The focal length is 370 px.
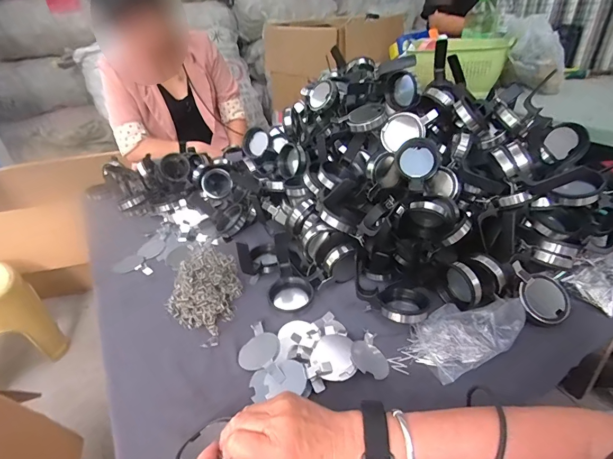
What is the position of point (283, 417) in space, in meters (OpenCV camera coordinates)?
(-0.020, 0.163, 0.316)

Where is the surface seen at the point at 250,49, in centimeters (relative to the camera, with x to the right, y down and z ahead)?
(-40.3, -130.1, 264.1)

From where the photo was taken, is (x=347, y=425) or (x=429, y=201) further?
(x=429, y=201)

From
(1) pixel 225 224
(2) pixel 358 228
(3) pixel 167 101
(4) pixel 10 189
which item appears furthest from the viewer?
(4) pixel 10 189

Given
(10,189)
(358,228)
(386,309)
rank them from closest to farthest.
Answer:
(386,309) → (358,228) → (10,189)

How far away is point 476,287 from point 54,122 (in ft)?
8.583

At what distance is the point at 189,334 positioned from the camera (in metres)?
0.534

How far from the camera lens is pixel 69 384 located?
105.0 cm

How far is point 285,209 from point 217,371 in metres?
0.318

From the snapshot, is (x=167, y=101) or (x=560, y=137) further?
(x=167, y=101)

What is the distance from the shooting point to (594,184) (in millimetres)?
517

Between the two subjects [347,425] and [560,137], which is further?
[560,137]

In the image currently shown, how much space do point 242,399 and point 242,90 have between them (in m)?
2.217

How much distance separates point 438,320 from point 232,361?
0.292 m

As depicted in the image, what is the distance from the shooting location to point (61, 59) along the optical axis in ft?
6.905

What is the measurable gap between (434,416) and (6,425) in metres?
0.687

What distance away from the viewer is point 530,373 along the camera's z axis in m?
0.944

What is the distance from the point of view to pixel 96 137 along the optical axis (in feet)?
6.602

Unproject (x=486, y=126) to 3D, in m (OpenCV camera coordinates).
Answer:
(0.300, -0.171, 0.609)

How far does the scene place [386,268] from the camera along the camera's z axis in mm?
598

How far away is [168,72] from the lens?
3.894 feet

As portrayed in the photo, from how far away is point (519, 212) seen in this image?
0.547 meters

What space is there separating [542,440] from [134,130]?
3.908 ft
